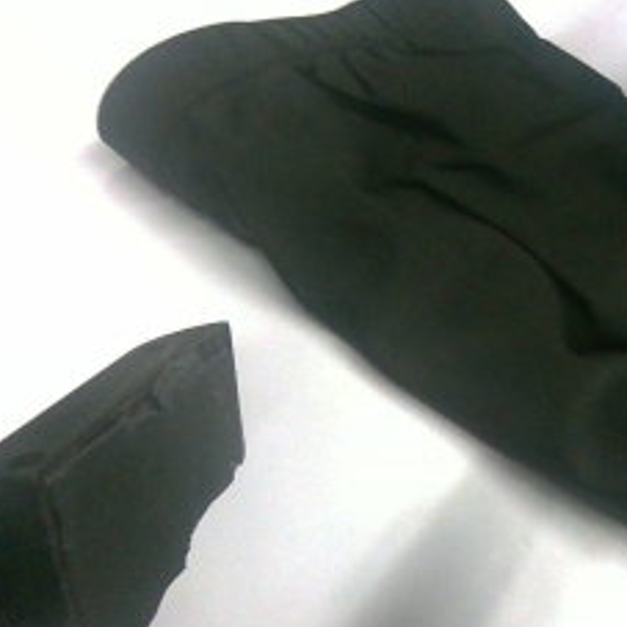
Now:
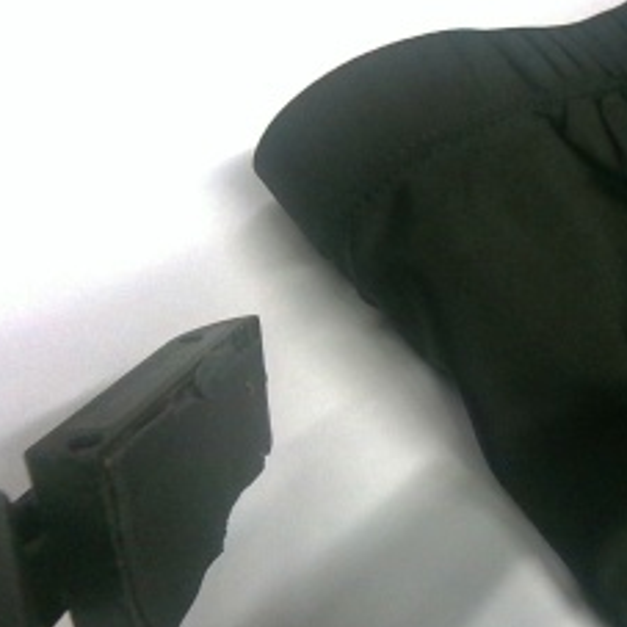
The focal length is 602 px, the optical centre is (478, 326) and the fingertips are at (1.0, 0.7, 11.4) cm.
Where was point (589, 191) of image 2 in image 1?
[335, 110]
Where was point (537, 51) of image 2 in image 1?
[291, 30]
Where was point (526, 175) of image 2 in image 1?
[284, 103]
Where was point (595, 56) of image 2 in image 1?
[340, 29]
